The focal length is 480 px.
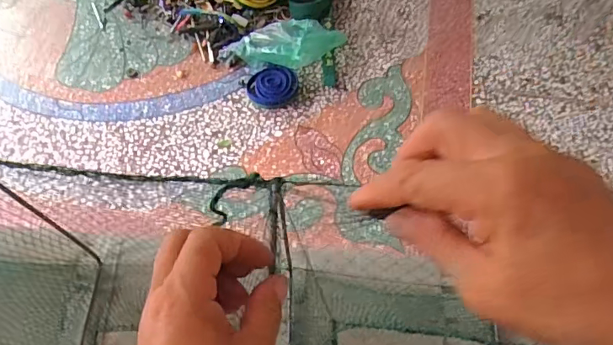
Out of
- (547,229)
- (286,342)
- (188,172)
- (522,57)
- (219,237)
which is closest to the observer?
(547,229)

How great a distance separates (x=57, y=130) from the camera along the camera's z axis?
4.713ft

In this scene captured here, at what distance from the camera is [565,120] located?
1.431m

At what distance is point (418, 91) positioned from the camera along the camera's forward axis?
58.08 inches

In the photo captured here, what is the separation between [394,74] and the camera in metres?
1.507

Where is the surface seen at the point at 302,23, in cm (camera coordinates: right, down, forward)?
(-1.2, -46.6, 149.9)

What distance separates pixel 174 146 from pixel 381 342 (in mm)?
1034

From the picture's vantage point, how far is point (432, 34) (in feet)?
5.200

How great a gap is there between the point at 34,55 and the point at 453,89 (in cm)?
134.9

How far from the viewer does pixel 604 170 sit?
4.481ft

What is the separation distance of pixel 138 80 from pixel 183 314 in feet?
4.689

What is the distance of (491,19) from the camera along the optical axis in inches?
62.87

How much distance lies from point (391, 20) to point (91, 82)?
992 millimetres

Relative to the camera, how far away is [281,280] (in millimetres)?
274

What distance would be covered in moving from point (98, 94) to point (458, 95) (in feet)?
3.629

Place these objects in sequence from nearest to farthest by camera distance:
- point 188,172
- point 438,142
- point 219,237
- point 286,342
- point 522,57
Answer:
point 438,142 → point 219,237 → point 286,342 → point 188,172 → point 522,57

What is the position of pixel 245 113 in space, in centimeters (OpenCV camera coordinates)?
(-18.5, -18.0, 145.3)

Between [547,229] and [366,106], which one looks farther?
[366,106]

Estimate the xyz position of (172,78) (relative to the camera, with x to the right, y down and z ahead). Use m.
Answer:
(-0.425, -0.297, 1.518)

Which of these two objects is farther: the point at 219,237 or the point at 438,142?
the point at 219,237

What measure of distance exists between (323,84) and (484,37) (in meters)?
0.554

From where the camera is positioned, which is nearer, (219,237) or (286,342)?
(219,237)

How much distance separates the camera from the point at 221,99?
4.860ft
